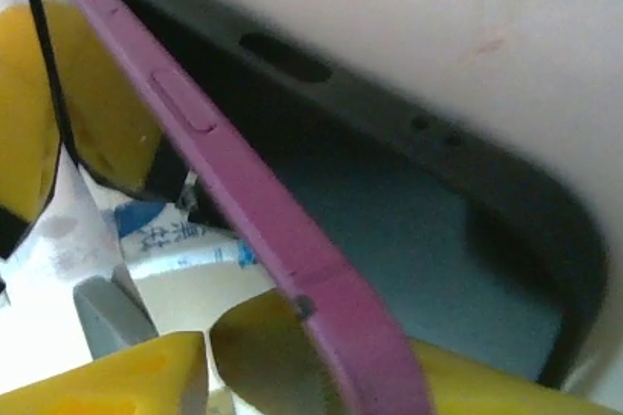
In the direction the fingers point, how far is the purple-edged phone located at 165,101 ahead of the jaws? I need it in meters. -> 0.012m
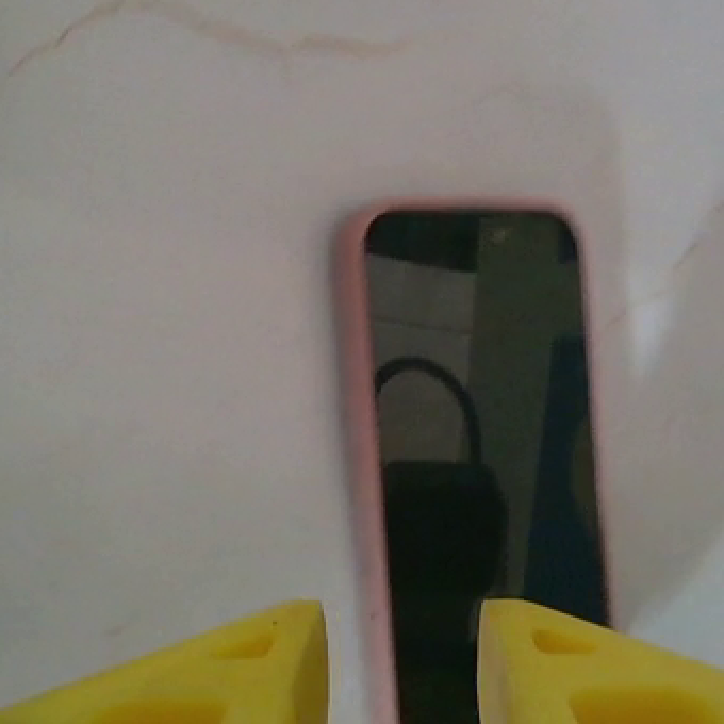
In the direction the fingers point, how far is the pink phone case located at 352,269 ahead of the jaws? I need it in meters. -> 0.116m
